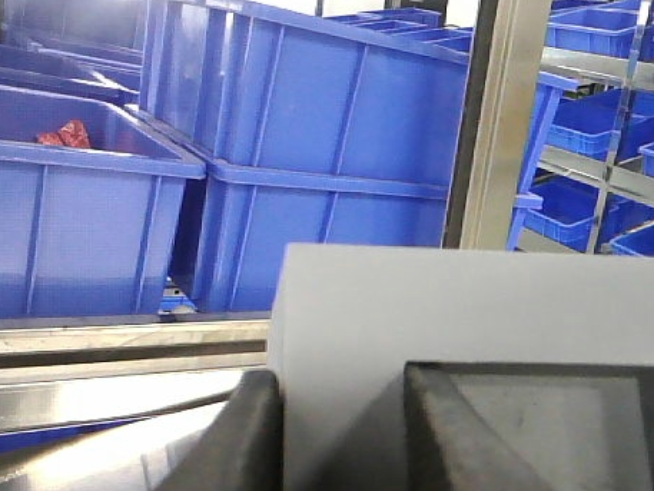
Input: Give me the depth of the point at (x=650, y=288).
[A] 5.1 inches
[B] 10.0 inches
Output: A
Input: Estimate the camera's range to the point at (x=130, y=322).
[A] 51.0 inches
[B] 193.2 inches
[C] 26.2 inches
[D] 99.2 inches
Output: C
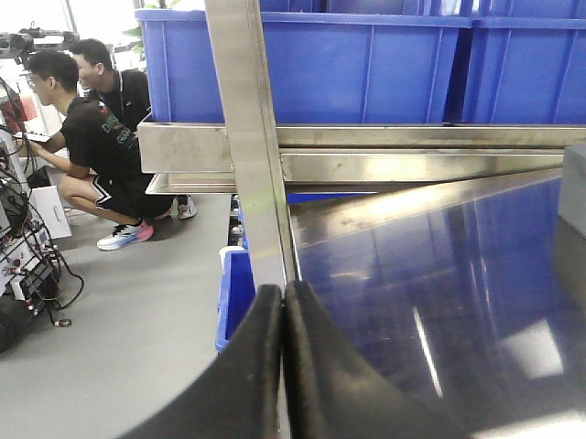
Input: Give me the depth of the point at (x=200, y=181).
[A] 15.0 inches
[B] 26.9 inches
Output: B
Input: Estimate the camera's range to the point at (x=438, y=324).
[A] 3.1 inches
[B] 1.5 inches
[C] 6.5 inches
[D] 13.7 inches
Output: D
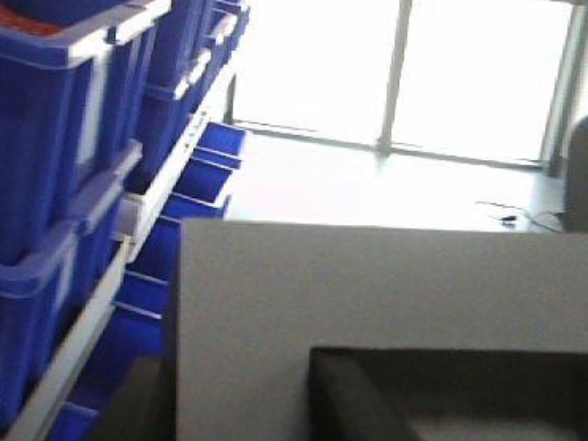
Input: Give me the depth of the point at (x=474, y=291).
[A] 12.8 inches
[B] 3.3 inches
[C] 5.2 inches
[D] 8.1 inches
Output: C
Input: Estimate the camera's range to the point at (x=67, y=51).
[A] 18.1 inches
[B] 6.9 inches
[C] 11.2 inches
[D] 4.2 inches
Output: A
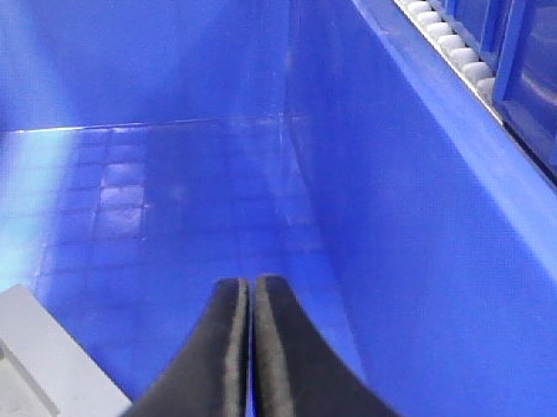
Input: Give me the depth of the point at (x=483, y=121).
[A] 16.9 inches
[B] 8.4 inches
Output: B
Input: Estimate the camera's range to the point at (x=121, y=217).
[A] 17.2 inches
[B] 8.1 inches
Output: A
